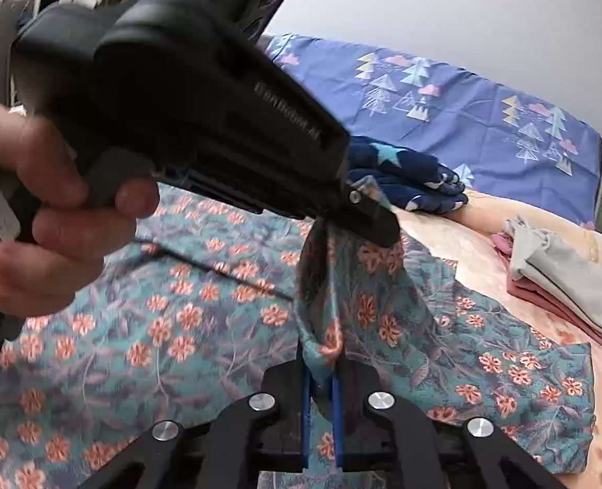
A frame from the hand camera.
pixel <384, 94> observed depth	43.5 in
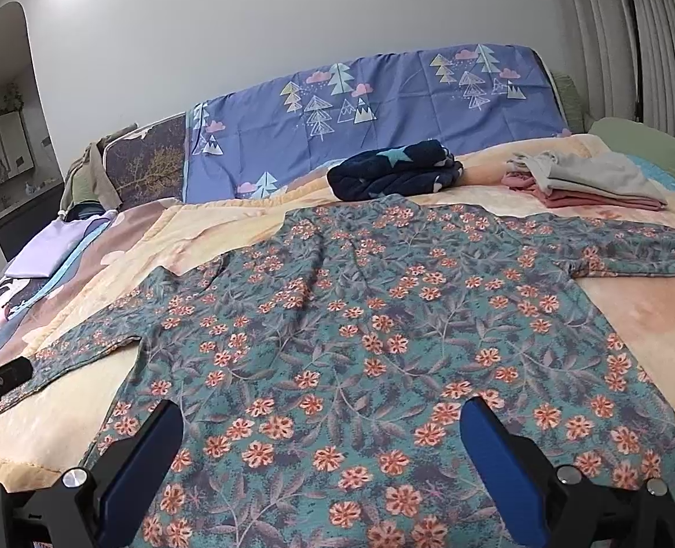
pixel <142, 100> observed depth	55.7 in
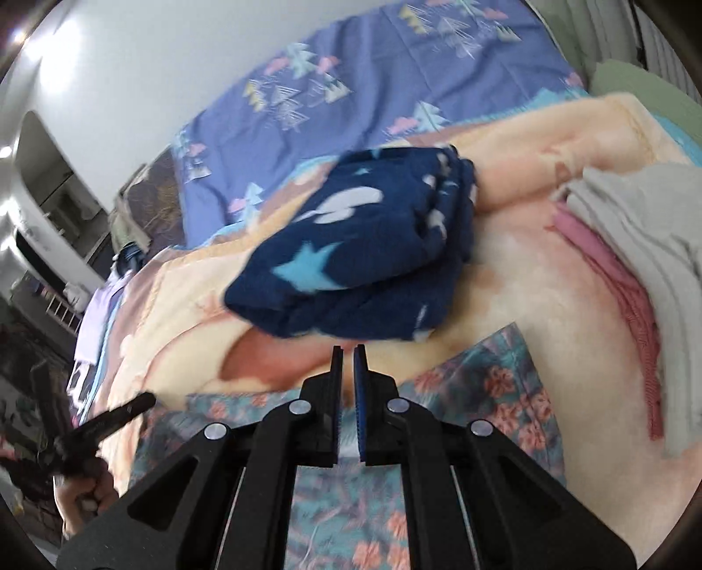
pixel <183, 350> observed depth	12.5 in
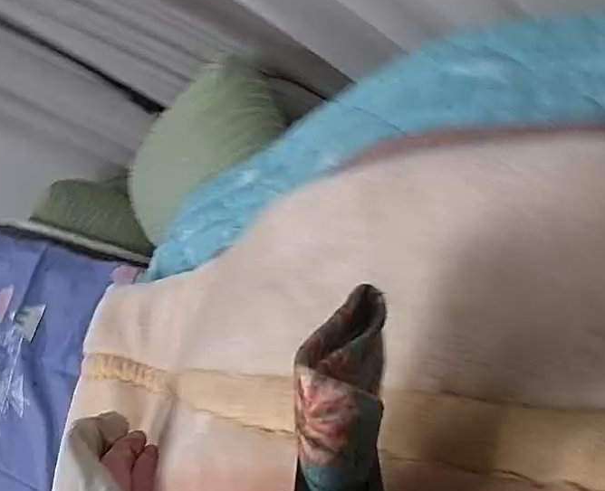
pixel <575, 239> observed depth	6.9 in
